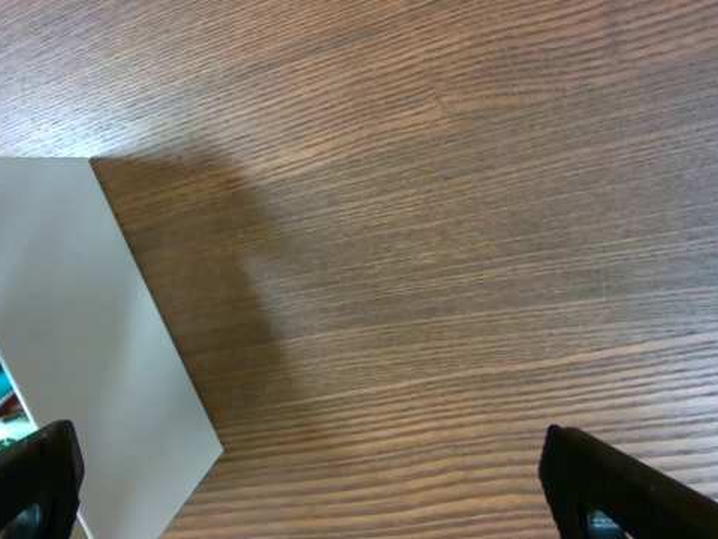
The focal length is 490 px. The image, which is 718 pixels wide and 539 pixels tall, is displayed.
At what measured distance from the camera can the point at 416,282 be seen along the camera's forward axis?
9.63 inches

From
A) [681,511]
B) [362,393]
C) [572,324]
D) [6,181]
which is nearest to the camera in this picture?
[681,511]

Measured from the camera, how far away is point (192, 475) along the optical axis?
24.7 cm

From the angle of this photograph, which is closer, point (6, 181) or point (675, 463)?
point (6, 181)

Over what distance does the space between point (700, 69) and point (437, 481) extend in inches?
8.93

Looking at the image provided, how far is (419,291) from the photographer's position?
0.805 feet

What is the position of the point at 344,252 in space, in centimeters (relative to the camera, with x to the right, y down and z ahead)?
(-0.8, -0.9, 24.7)

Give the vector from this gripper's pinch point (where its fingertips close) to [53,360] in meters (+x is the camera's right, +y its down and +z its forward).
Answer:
(-0.118, 0.002, 0.094)

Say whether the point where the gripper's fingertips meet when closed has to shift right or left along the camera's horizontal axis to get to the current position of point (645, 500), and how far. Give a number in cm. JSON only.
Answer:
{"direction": "right", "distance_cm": 4.7}

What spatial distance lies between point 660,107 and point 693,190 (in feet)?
0.127

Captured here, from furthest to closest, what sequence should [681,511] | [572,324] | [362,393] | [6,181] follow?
[362,393], [572,324], [6,181], [681,511]

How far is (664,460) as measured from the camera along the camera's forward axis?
244mm

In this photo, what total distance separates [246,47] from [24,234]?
134 millimetres

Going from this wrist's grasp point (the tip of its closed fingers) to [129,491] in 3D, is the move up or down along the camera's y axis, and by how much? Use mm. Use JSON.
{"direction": "down", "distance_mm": 62}

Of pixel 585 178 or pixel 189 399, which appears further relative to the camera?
pixel 189 399

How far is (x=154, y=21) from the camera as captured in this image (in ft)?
0.778

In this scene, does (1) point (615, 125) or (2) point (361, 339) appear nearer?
(1) point (615, 125)

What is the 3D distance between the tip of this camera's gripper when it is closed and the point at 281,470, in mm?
206

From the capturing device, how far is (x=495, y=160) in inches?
8.94

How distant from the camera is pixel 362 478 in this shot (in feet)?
0.895

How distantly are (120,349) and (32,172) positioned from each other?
0.093 m

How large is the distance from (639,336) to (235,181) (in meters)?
0.209

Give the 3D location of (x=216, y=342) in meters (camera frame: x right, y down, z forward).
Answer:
(-0.081, 0.041, 0.269)

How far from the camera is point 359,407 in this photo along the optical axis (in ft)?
0.865

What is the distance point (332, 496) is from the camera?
0.912ft

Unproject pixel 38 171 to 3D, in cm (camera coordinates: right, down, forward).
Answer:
(-15.2, -4.7, 21.8)

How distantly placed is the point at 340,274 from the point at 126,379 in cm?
11.6
